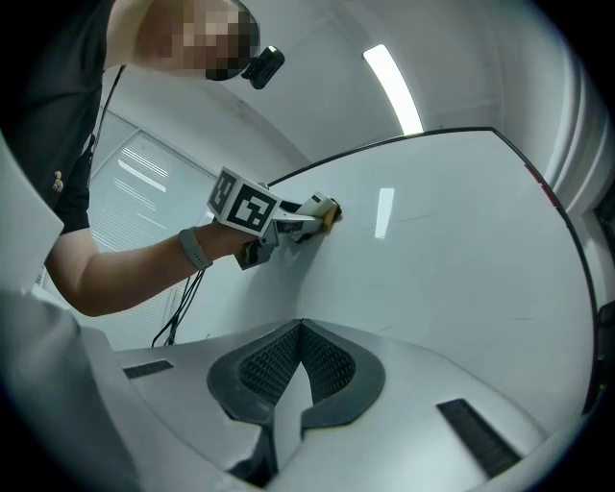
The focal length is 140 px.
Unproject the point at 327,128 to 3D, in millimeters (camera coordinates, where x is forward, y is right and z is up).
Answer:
(1532, 263, 1459)

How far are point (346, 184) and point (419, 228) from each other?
0.184 meters

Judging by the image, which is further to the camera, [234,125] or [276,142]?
[276,142]

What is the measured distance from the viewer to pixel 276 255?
323 mm

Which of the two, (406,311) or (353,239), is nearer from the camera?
(406,311)

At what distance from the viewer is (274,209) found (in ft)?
0.668

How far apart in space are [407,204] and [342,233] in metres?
0.128

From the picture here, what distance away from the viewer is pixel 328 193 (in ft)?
1.073

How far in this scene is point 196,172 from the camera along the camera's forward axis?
1.066m

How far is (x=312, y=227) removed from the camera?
278mm

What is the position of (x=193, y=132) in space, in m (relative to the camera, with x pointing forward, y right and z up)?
(1.033, -1.148, 1.146)

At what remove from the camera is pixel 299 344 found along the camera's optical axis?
0.319 feet

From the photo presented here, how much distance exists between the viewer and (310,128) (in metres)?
1.557

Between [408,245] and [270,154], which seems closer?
[408,245]

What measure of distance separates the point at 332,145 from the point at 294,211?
195.2 centimetres

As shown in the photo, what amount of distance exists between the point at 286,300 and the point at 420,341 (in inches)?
8.54

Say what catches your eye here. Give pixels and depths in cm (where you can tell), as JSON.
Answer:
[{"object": "whiteboard", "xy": [461, 251]}, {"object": "watch", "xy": [194, 249], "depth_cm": 18.5}]

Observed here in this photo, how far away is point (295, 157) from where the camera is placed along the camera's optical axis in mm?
1996
